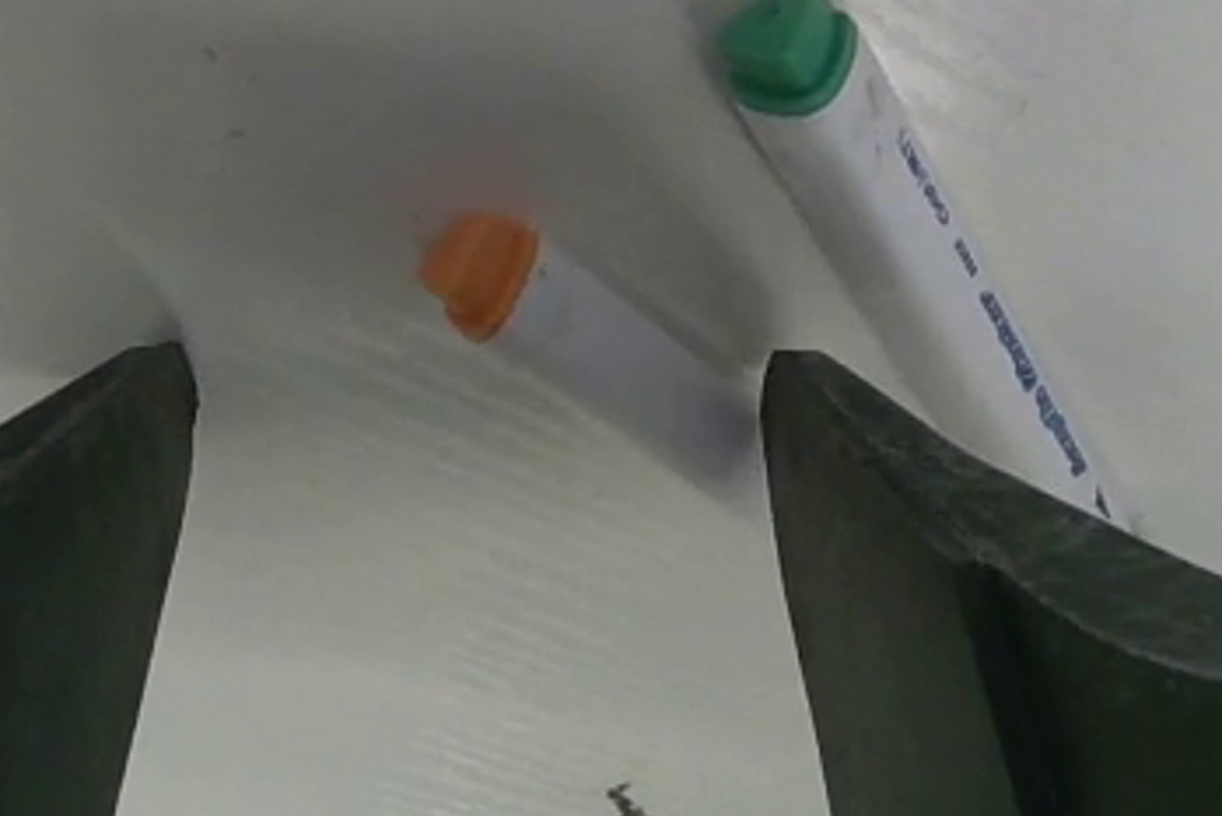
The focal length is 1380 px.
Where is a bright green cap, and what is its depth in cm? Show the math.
Pixel: (786, 50)
Edges: (732, 82), (851, 23)
Span in pixels = sqrt((851 - 732)^2 + (82 - 23)^2) = 133 px
Real span ≈ 1.2 cm
Distance from the camera = focal length * real span / span in pixels = 1380 * 1.2 / 133 = 12.5 cm
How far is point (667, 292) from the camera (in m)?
0.146
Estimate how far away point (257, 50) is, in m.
0.127
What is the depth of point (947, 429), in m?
0.156
